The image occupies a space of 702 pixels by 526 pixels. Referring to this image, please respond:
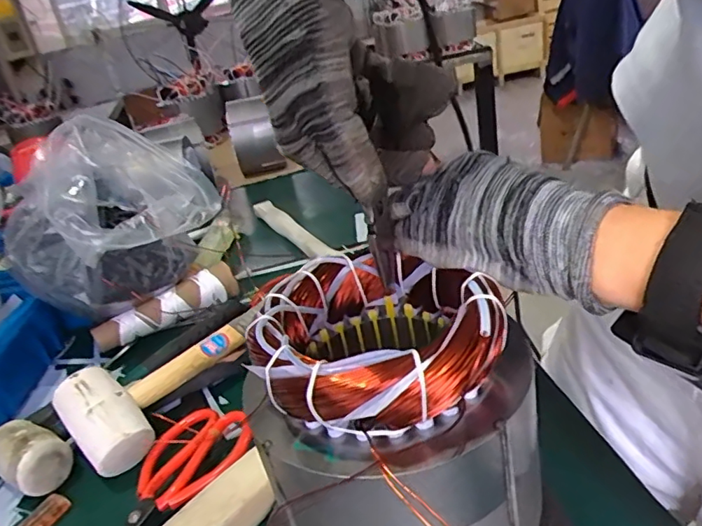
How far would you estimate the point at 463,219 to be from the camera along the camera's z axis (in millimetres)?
287

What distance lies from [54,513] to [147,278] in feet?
0.83

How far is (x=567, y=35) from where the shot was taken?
2.26m

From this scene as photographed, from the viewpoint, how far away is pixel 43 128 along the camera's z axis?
4.622 feet

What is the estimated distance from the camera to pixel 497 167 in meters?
0.30

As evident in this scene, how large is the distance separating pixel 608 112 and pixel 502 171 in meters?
2.48

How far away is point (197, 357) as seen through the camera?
1.682 feet

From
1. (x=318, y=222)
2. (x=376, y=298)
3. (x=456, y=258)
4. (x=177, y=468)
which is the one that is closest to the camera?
(x=456, y=258)

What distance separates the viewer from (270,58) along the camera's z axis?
0.792 ft

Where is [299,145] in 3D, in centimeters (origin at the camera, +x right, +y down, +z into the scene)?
(-2.5, -5.9, 26.8)

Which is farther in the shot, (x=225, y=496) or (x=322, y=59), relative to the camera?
(x=225, y=496)

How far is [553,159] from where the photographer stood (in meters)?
2.71

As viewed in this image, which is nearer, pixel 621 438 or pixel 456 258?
pixel 456 258

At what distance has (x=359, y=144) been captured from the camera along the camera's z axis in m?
0.26

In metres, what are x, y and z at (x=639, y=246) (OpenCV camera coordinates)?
(0.131, -0.008, 0.248)

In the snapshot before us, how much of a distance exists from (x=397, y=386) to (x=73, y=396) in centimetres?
34.3

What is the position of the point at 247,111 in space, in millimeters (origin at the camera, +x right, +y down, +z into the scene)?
(-210, -308, 1092)

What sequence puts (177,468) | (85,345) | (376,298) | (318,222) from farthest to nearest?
(318,222)
(85,345)
(177,468)
(376,298)

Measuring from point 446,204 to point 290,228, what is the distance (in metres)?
0.53

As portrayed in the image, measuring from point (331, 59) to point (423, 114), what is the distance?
2.80 inches

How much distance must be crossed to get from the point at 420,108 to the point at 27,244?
0.49 m

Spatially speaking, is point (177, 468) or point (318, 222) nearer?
point (177, 468)

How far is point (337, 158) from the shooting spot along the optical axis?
256 millimetres
